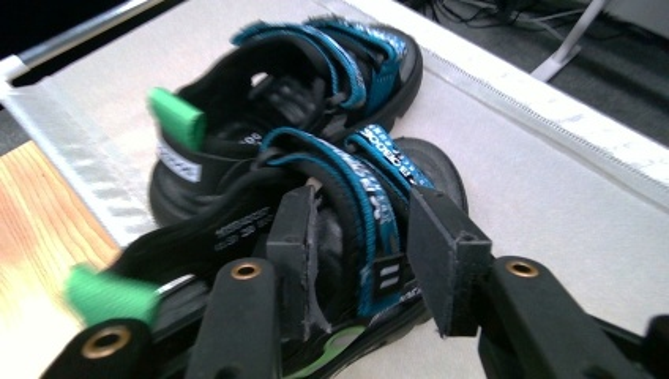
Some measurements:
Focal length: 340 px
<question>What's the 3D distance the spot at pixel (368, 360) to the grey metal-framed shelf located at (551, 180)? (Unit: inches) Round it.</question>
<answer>6in</answer>
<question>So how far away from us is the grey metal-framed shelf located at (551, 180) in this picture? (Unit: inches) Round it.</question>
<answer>8in</answer>
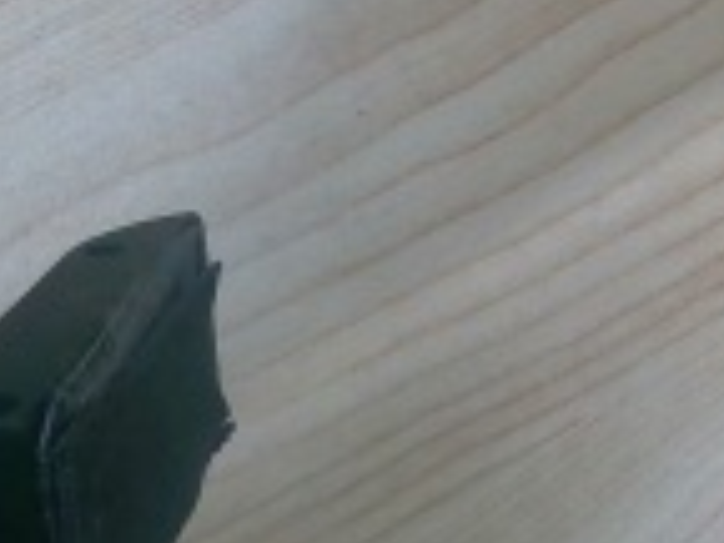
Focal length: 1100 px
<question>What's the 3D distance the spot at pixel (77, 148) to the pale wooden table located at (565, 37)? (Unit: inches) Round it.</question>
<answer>3in</answer>
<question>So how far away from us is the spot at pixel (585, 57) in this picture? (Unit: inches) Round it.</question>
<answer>7in</answer>
